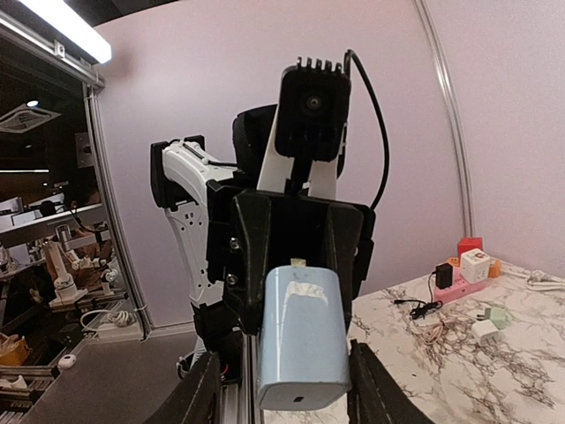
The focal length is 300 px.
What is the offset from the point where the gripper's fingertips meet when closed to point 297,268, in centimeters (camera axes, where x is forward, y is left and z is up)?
(1.1, -0.7, 3.2)

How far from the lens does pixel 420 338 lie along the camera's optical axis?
0.506m

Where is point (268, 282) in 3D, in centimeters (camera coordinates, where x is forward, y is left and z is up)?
(10.5, 0.2, -2.5)

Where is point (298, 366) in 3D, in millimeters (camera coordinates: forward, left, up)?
(78, -7, -44)

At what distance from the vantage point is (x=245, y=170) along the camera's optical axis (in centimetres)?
26.7

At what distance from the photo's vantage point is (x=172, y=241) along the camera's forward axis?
77.4 centimetres

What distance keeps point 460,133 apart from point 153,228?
949 mm

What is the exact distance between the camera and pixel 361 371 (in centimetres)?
7.5

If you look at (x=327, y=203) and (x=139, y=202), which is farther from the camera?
(x=139, y=202)

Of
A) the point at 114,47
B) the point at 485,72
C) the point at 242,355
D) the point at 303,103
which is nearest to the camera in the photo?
the point at 303,103

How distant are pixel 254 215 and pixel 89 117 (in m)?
0.778

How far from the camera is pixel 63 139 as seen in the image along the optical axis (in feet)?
2.672

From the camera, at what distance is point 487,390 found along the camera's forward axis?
1.035ft

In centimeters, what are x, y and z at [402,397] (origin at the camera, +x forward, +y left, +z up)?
(6.1, -3.1, -4.6)

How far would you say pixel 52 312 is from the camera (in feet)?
3.636

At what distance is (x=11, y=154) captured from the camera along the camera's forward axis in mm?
3112

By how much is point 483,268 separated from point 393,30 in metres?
0.724

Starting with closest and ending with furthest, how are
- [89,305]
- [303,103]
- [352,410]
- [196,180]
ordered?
[352,410], [303,103], [196,180], [89,305]

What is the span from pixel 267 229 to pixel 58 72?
71.4cm

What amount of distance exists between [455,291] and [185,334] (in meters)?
0.675

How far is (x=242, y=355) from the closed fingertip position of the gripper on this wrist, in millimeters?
559

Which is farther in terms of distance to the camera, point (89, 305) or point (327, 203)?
point (89, 305)

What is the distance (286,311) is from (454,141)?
0.962m

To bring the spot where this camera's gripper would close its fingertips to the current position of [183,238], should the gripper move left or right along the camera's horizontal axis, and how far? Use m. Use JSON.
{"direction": "left", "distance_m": 0.164}

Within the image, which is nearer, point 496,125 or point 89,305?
point 496,125

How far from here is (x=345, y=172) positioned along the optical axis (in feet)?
2.647

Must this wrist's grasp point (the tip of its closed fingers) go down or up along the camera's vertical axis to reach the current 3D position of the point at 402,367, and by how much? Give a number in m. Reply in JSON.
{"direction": "down", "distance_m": 0.216}
